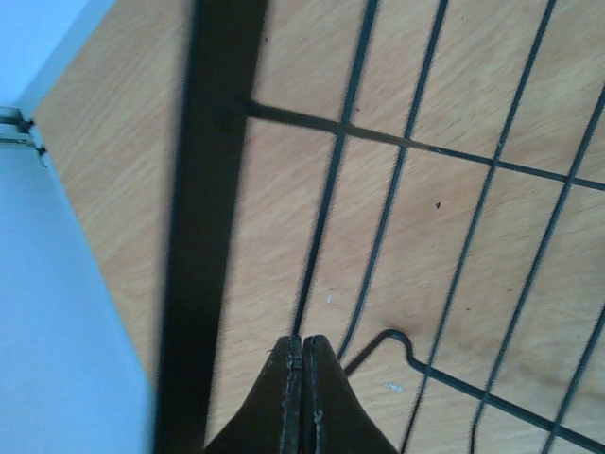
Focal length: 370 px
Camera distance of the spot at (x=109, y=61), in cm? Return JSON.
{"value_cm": 27.0}
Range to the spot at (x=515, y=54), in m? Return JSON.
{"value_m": 0.156}
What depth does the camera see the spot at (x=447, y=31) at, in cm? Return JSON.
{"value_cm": 16.6}
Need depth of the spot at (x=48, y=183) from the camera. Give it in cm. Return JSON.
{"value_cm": 35.9}
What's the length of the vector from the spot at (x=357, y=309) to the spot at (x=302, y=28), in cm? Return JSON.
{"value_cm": 15.6}
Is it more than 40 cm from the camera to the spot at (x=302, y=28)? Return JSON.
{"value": false}
